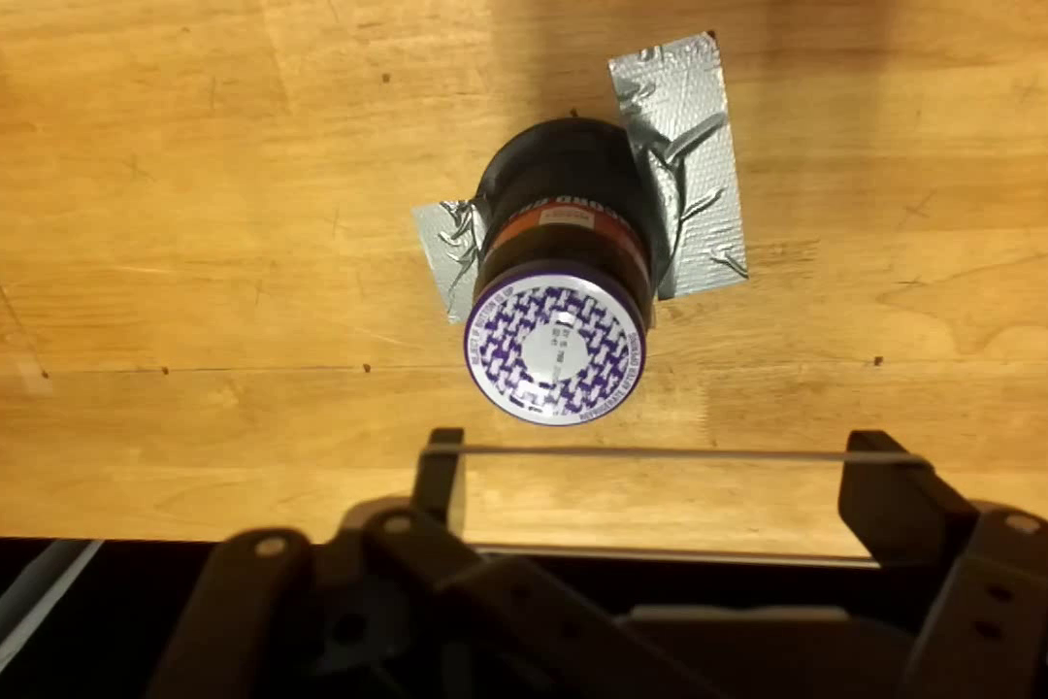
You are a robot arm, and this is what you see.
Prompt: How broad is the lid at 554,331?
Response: It measures about 6.5 cm.

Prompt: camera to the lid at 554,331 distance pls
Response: Looks like 25.6 cm.

